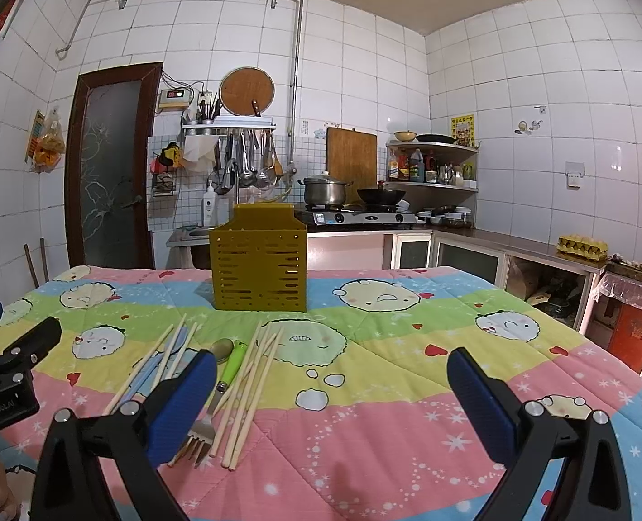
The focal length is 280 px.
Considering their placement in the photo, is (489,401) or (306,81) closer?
(489,401)

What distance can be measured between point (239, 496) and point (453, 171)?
7.357 ft

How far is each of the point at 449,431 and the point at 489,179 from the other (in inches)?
84.62

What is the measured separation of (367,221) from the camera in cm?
154.4

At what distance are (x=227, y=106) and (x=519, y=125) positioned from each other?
79.59 inches

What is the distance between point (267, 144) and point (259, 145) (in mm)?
51

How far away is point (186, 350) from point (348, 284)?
32.4 centimetres

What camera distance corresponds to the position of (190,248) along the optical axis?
1258 millimetres

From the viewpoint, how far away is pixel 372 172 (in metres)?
2.07

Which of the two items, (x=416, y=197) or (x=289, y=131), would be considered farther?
(x=416, y=197)

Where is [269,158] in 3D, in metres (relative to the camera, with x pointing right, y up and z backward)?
(-0.330, 0.652, -1.682)

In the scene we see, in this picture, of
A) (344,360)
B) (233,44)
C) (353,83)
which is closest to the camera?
(344,360)

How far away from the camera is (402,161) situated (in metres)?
2.09

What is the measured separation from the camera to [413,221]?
67.04 inches

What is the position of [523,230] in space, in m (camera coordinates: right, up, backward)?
(1.424, 0.221, -1.588)

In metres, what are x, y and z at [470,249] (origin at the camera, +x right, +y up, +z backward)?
(0.850, 0.065, -1.432)

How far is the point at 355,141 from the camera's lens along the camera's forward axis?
1957mm

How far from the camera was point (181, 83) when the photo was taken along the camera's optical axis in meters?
1.36

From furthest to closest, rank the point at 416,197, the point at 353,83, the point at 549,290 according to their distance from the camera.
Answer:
1. the point at 416,197
2. the point at 353,83
3. the point at 549,290

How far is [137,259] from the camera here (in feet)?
4.99

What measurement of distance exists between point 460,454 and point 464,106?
2.50 metres

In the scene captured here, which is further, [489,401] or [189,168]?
[189,168]

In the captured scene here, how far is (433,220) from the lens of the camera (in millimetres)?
2017
